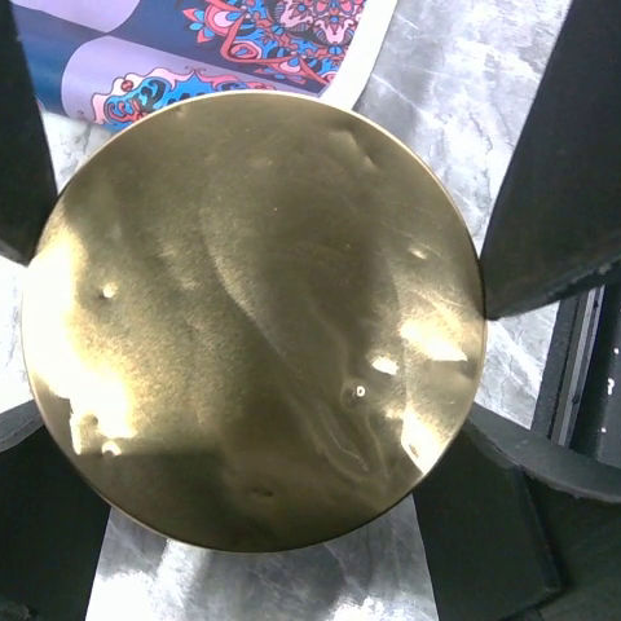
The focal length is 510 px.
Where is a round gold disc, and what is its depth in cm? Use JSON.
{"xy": [254, 326], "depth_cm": 8.7}
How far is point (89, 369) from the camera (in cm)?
8.5
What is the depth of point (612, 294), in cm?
15.8
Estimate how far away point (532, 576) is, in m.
0.070
